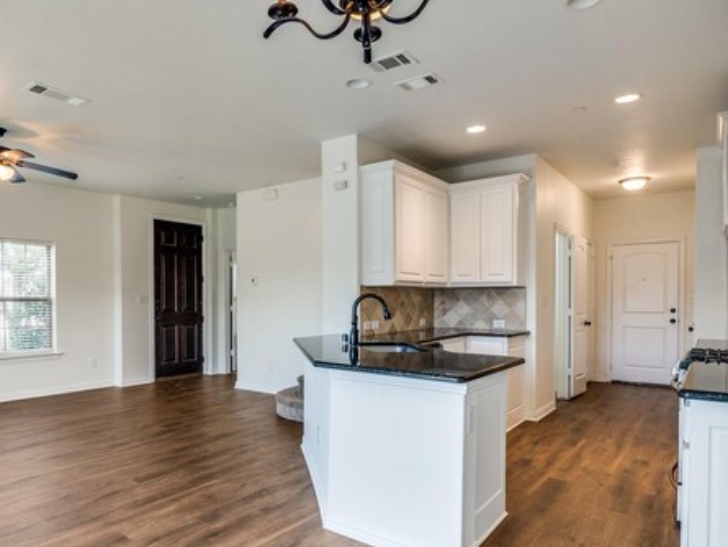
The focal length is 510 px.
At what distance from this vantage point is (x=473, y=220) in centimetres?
538

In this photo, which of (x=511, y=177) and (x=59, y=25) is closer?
(x=59, y=25)

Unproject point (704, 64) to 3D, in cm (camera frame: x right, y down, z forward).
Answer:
(207, -128, 337)

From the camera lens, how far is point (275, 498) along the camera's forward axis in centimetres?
321

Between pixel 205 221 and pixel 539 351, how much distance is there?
5400 millimetres

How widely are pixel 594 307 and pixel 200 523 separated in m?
6.95

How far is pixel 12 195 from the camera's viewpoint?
596 cm

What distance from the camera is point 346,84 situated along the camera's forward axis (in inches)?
137

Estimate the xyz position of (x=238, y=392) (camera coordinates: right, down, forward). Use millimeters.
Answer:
(-1686, 1576, 6629)

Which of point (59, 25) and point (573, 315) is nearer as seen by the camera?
point (59, 25)

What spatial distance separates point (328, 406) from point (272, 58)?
211 cm

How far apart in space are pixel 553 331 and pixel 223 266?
16.3 feet

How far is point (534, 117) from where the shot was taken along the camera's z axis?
14.0ft

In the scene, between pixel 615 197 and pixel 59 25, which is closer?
pixel 59 25

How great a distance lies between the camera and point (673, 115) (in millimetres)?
4313

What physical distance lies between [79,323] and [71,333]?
168mm

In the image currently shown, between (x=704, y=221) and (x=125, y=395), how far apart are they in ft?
22.2

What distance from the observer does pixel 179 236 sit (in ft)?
25.7

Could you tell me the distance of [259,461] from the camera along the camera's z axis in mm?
3921

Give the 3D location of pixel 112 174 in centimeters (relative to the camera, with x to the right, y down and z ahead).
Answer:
(-301, -118, 585)

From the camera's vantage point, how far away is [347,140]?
4.64 meters

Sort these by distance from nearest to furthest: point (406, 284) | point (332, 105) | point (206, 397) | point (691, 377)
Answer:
point (691, 377) < point (332, 105) < point (406, 284) < point (206, 397)

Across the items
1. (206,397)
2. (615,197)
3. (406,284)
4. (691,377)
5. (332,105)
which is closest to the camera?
(691,377)
